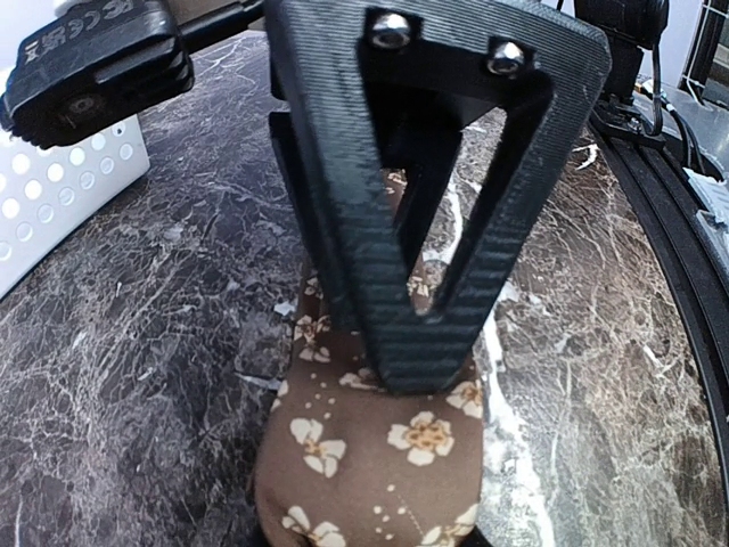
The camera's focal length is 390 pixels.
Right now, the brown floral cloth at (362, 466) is 41 mm from the gripper tips.
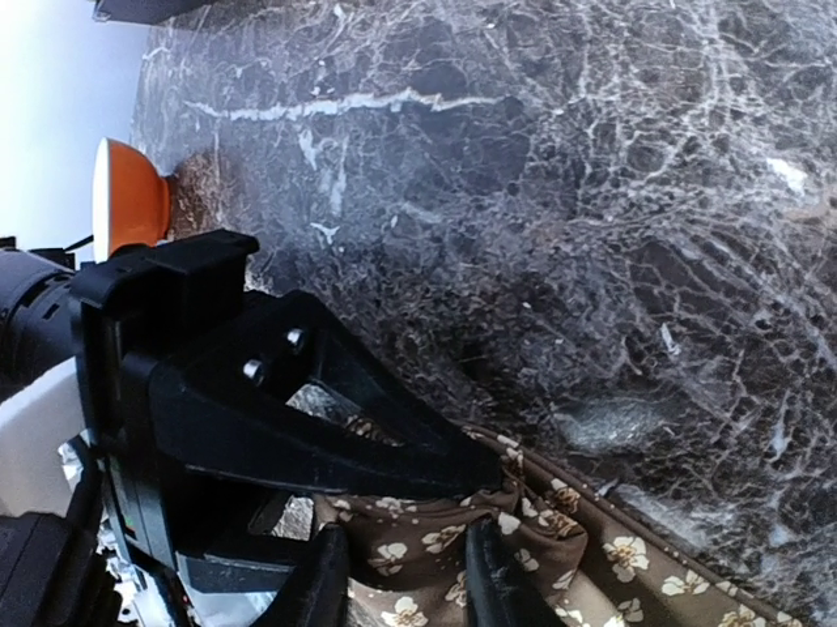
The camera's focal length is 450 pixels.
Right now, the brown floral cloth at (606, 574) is 48 mm from the gripper tips.
